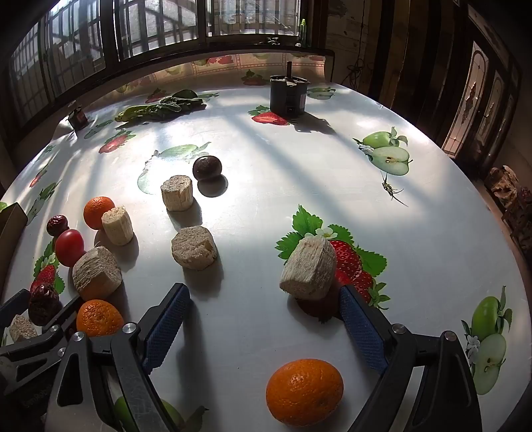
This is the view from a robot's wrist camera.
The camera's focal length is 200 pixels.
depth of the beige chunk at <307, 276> Looks like 9.7 centimeters.
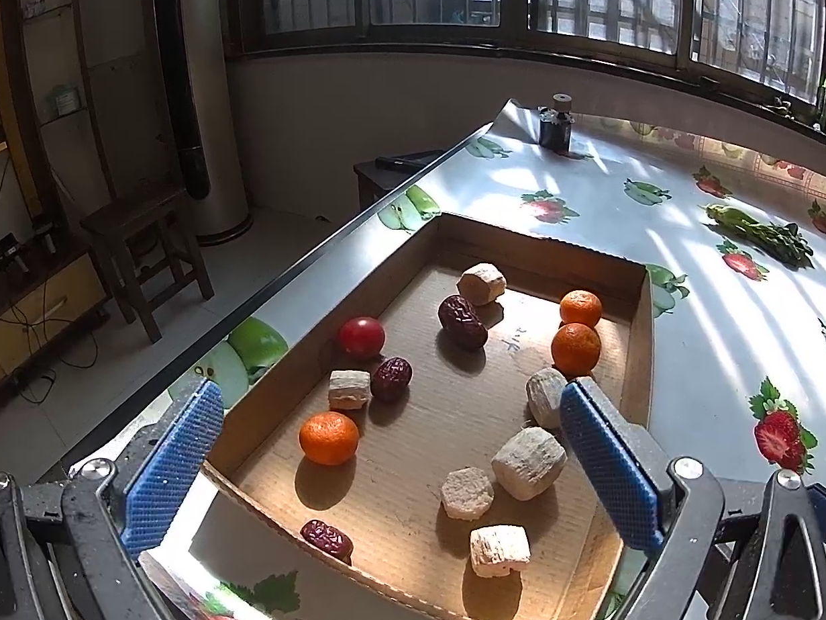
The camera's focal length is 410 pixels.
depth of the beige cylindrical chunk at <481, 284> Looks like 31.1 centimeters.
